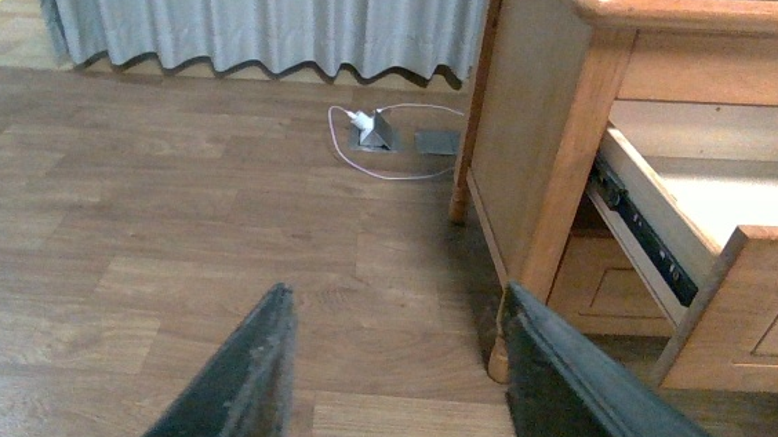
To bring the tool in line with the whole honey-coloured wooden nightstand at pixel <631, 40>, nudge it right.
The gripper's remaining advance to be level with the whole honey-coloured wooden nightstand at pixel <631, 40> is 37.9 cm.
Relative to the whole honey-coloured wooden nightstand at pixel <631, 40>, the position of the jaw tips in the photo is lower.
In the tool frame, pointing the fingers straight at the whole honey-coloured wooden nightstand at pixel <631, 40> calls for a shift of 23.5 cm right and 4.5 cm down.
